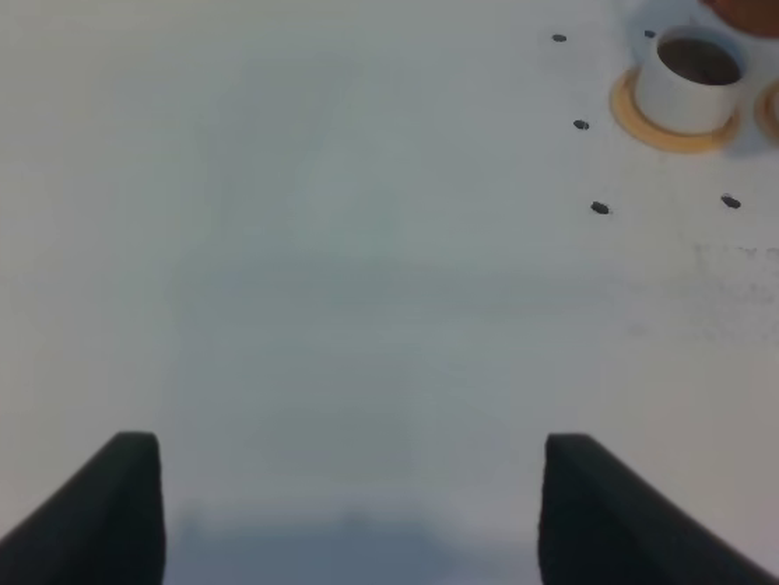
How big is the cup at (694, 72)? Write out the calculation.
True size ≈ 5.6 cm
Edge pixels: (674, 132), (709, 29)
Size in pixels = √((709 − 674)² + (132 − 29)²) = 109 px
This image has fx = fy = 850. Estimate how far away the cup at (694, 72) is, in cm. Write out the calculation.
Distance from the camera = focal length × true size ÷ size in pixels = 850 × 5.6 ÷ 109 = 43.7 cm
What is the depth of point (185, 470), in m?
0.330
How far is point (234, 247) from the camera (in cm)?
39.8
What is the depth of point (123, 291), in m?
0.382
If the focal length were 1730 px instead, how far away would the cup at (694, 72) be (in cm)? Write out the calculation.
Distance from the camera = focal length × true size ÷ size in pixels = 1730 × 5.6 ÷ 109 = 88.9 cm
